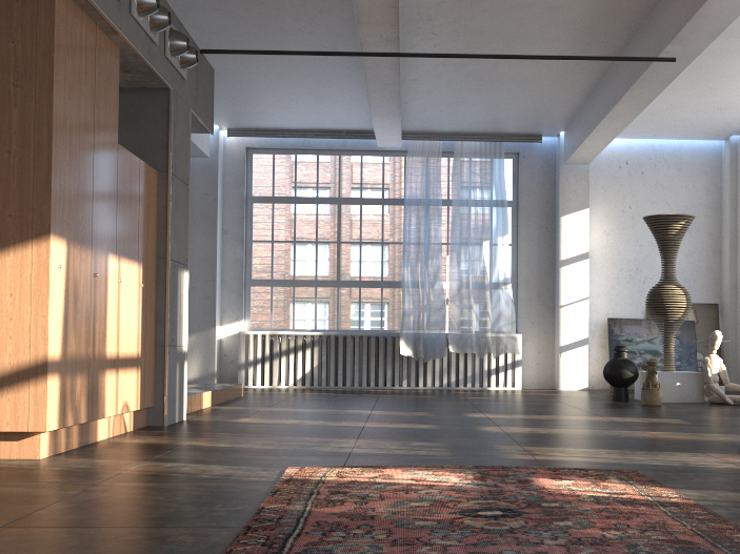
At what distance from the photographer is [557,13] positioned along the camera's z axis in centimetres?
923

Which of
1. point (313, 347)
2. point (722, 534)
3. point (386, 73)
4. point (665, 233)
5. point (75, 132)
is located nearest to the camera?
point (722, 534)

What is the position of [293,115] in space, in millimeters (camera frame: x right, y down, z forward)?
(-1092, -2322, 13675)

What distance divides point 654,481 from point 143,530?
243cm

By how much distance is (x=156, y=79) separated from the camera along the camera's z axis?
24.6 ft

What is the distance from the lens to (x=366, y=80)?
397 inches

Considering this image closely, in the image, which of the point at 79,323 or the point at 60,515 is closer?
the point at 60,515

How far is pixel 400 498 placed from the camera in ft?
12.7

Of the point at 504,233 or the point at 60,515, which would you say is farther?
the point at 504,233

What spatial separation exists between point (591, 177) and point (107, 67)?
9746 mm

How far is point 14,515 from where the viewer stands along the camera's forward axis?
3622 millimetres

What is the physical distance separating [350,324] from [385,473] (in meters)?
10.1

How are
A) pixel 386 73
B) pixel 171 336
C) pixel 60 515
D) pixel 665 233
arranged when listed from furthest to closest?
pixel 665 233 > pixel 386 73 > pixel 171 336 > pixel 60 515

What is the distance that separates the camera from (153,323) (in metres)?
7.55

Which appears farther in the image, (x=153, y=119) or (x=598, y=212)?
(x=598, y=212)

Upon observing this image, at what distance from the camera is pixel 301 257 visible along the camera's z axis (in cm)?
1472

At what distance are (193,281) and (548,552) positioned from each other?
12.0m

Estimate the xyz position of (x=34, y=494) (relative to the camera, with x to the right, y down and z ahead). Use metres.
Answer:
(-1.45, 0.95, 4.13)

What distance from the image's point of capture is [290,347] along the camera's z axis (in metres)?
14.3

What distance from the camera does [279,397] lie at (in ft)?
38.2

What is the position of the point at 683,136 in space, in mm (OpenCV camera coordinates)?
(4870, -2198, 14266)

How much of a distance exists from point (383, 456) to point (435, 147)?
966 centimetres

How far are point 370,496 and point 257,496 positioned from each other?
0.50 metres
